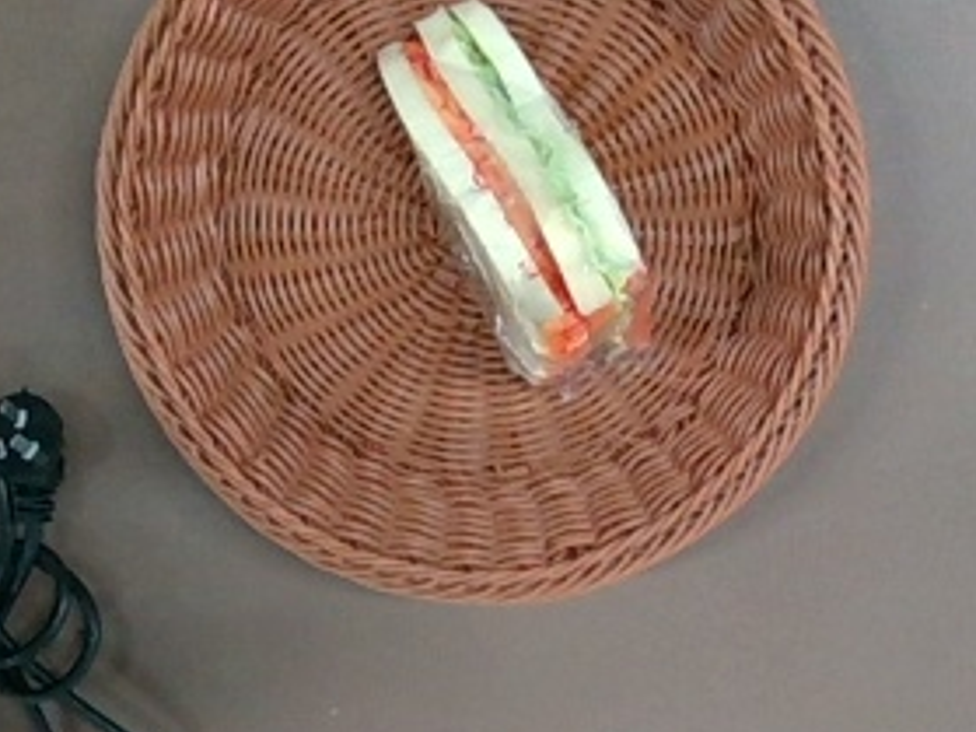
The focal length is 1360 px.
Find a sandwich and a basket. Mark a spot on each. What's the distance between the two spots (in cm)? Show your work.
Sandwich: pixel (543, 229), depth ≈ 45.6 cm
Basket: pixel (302, 323), depth ≈ 56.6 cm
Gap across the image ≈ 10.0 cm
Depth gap = 56.6 − 45.6 = 11.0 cm
Distance = √(gap across the image² + depth gap²) = √(10.0² + 11.0²) = 14.9 cm
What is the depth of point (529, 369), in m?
0.53
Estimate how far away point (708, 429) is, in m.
0.56
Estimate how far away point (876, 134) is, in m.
0.55
